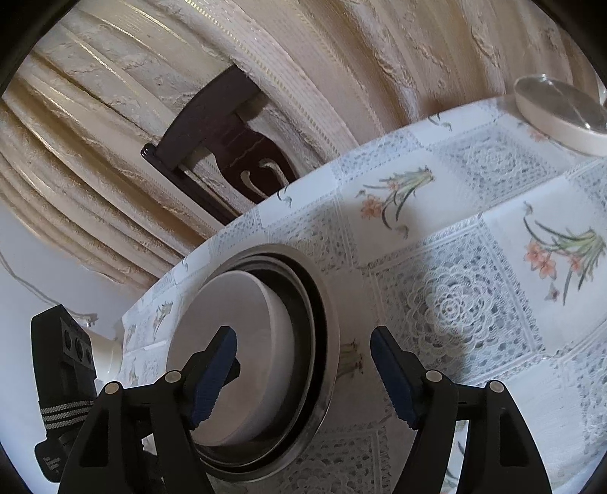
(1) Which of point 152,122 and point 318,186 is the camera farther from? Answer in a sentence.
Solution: Point 152,122 is further.
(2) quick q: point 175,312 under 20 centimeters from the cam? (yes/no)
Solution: no
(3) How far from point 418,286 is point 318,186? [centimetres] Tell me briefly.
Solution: Roughly 15.9 centimeters.
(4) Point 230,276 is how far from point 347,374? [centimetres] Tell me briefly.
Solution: Close to 9.9 centimeters.
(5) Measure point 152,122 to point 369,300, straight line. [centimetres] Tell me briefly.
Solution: About 64.1 centimeters.
